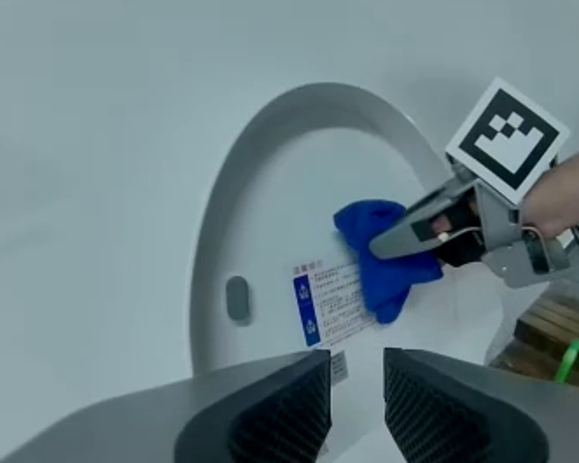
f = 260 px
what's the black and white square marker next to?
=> it's next to the hand at the right, on the gripper there.
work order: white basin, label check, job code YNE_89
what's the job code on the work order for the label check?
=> YNE_89
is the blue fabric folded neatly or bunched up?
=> it's bunched up.
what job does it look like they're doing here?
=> wiping down a white basin
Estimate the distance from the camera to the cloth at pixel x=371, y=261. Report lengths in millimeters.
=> 261
